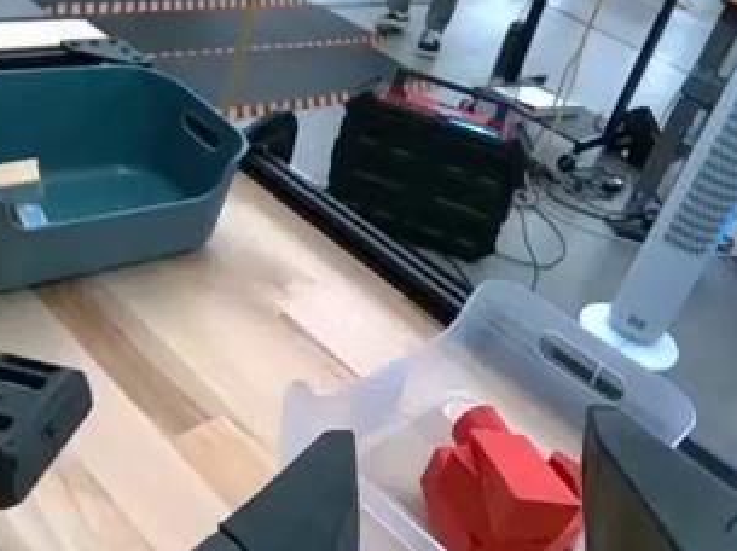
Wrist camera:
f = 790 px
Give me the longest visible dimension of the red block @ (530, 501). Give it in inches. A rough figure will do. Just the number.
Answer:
2
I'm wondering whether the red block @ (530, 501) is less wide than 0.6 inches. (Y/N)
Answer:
N
